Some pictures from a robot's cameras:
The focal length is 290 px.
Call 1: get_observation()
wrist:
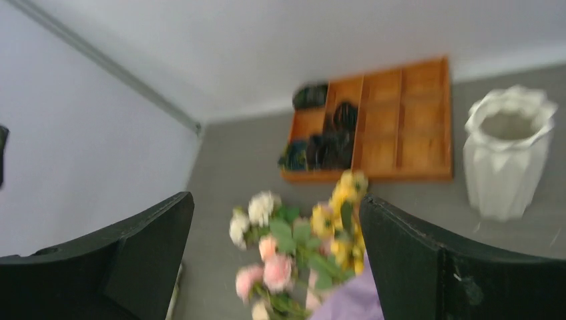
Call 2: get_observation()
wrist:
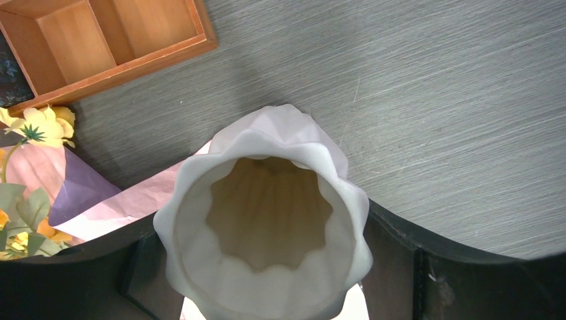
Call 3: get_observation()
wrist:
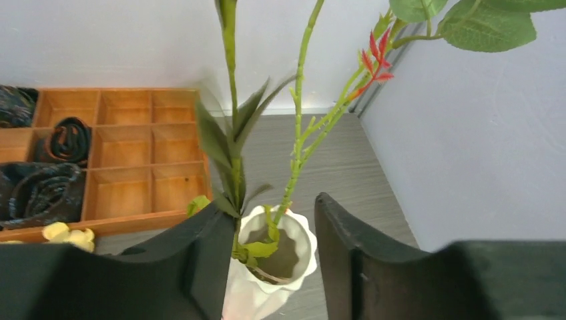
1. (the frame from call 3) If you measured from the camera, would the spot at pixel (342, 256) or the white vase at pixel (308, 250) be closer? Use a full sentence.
Of the spot at pixel (342, 256) and the white vase at pixel (308, 250), the lower depth value goes to the spot at pixel (342, 256).
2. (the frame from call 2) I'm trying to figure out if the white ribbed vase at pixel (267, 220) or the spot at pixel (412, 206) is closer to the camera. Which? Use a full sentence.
Between the white ribbed vase at pixel (267, 220) and the spot at pixel (412, 206), the one more in the foreground is the white ribbed vase at pixel (267, 220).
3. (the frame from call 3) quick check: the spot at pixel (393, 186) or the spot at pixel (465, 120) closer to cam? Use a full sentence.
Of the spot at pixel (393, 186) and the spot at pixel (465, 120), the lower depth value goes to the spot at pixel (465, 120).
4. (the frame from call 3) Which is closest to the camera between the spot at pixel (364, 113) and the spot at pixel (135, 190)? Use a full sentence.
Checking the spot at pixel (364, 113) against the spot at pixel (135, 190), the one with less depth is the spot at pixel (135, 190).
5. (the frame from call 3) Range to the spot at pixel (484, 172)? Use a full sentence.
The z-distance from the camera to the spot at pixel (484, 172) is 436 millimeters.
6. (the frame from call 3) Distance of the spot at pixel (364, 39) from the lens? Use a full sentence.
Along the camera's viewing axis, the spot at pixel (364, 39) is 560 millimeters out.
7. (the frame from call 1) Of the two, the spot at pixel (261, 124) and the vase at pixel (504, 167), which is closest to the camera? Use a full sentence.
Of the spot at pixel (261, 124) and the vase at pixel (504, 167), nearest the camera position is the vase at pixel (504, 167).
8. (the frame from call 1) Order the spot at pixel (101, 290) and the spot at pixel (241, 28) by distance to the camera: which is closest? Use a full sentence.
Between the spot at pixel (101, 290) and the spot at pixel (241, 28), the one more in the foreground is the spot at pixel (101, 290).
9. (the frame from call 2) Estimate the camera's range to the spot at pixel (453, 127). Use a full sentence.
Relative to the camera, the spot at pixel (453, 127) sits at a depth of 316 millimeters.
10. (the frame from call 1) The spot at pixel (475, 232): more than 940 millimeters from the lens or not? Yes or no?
No
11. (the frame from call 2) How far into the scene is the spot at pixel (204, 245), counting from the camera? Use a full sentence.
Seen from the camera, the spot at pixel (204, 245) lies at a depth of 112 millimeters.
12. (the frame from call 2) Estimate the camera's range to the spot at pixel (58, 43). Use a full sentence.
Along the camera's viewing axis, the spot at pixel (58, 43) is 300 millimeters out.
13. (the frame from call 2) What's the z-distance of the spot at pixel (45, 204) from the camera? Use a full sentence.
The scene depth at the spot at pixel (45, 204) is 293 millimeters.
